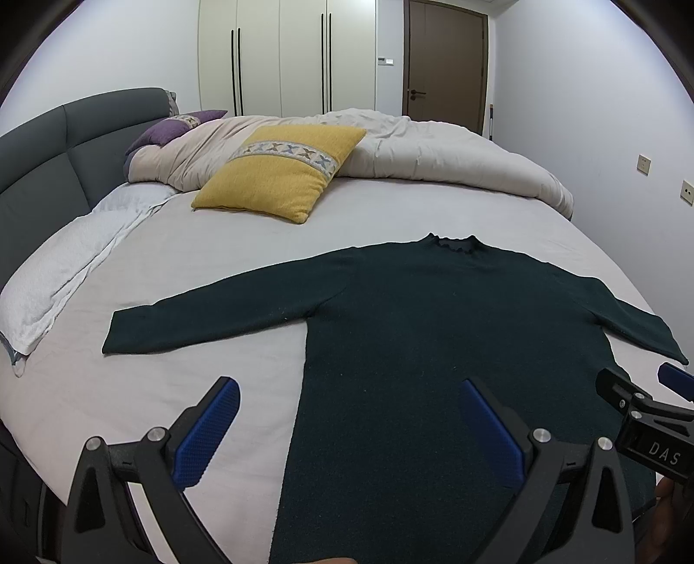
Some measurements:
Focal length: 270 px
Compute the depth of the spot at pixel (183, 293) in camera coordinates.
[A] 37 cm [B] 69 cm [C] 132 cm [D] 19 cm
A
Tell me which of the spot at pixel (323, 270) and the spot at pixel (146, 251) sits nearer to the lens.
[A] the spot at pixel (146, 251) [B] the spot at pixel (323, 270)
B
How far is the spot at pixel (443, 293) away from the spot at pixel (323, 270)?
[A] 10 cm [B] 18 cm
B
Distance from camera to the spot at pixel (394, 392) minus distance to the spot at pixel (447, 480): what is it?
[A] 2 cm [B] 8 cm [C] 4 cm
B
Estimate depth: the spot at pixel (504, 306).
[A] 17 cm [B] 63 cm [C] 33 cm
C
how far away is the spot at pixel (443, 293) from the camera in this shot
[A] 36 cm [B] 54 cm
A
